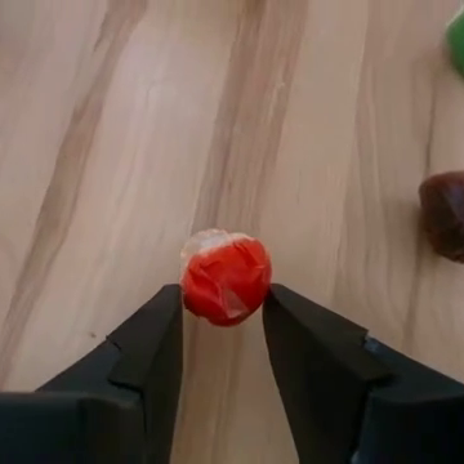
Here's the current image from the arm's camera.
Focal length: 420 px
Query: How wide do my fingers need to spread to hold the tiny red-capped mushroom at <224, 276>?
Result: 2 cm
